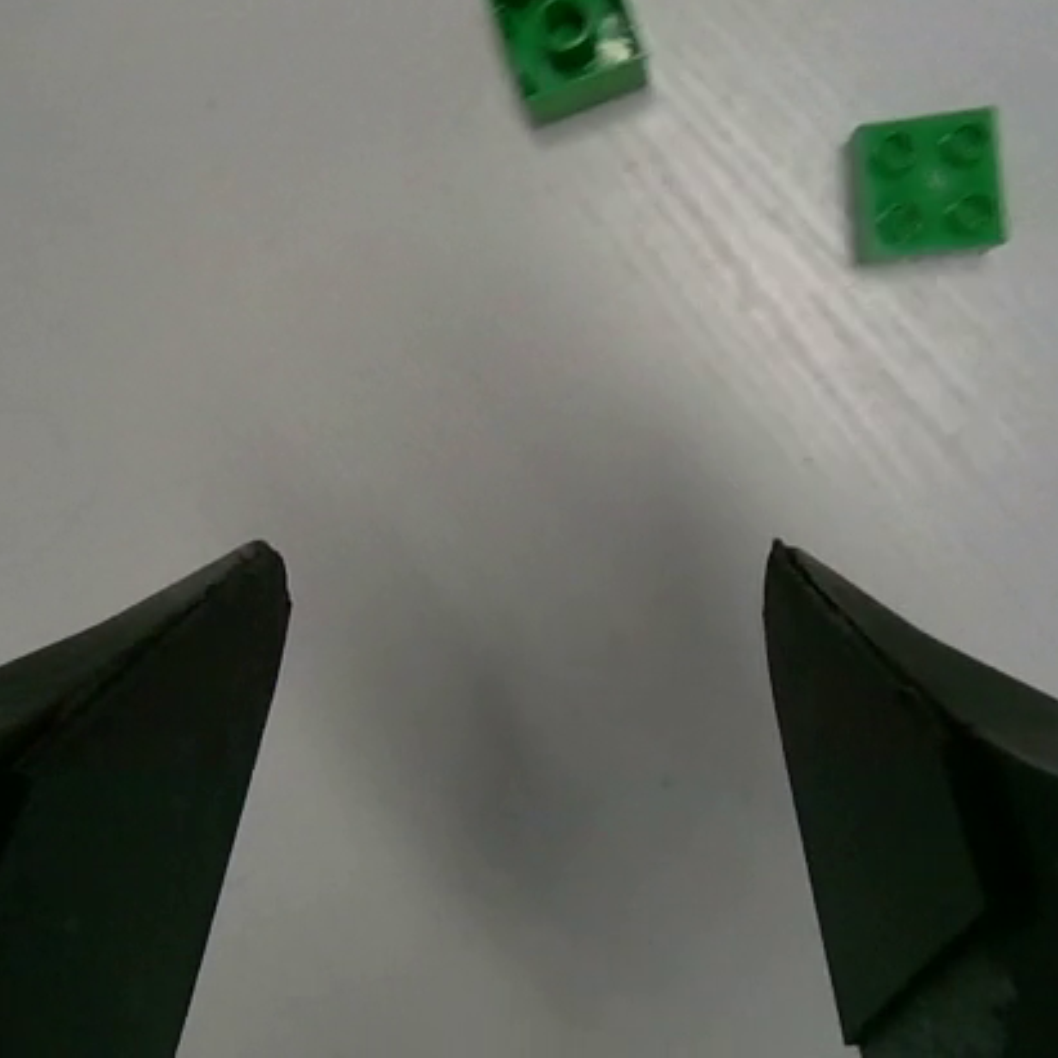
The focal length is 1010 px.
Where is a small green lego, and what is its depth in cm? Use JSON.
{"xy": [575, 52], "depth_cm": 24.2}
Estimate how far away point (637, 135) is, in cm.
26.0
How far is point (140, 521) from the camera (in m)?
0.287
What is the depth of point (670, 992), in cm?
27.5
